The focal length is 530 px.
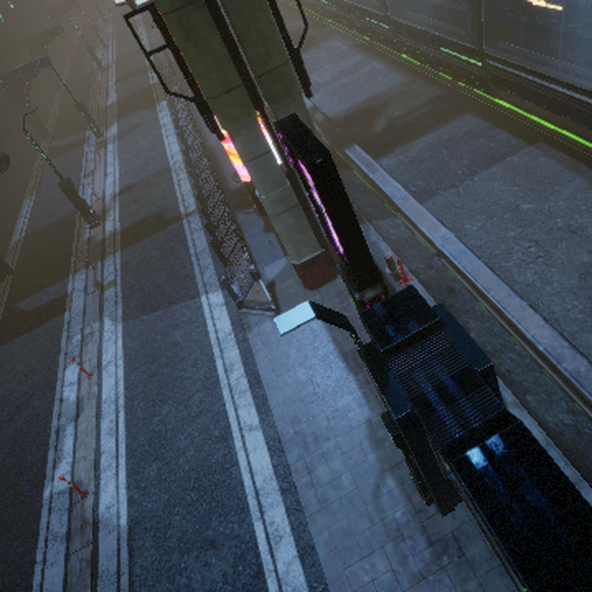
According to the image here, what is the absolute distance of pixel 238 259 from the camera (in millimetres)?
17790

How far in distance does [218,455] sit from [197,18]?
32.8 ft

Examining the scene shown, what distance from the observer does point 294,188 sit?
14.4m

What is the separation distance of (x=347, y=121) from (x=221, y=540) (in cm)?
1967

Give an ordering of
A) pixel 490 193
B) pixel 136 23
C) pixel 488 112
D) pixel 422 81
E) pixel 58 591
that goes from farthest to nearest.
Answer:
pixel 136 23 → pixel 422 81 → pixel 488 112 → pixel 490 193 → pixel 58 591

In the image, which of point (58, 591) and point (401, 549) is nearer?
point (401, 549)

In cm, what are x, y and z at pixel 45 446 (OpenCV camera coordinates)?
(-685, 398, 1609)

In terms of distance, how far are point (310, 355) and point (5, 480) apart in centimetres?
887

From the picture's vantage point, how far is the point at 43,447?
16.1 meters

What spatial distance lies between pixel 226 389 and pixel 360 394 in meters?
3.83

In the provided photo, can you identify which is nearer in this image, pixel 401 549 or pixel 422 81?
pixel 401 549

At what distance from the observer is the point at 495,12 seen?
17.5 meters

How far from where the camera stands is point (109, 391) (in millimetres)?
16608

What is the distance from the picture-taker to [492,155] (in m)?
19.0

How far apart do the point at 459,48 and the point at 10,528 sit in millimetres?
21288

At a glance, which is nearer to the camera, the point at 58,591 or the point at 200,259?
the point at 58,591

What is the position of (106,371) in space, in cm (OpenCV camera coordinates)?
(-572, 216, 1731)

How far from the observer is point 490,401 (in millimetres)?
7662

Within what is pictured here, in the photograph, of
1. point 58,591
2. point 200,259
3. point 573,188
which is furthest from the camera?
point 200,259

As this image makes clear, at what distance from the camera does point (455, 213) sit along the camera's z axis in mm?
17629

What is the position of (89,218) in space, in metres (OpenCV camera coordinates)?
(-9.18, -3.68, 24.42)

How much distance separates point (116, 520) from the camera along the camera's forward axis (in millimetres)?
13431

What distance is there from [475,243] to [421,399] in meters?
9.62
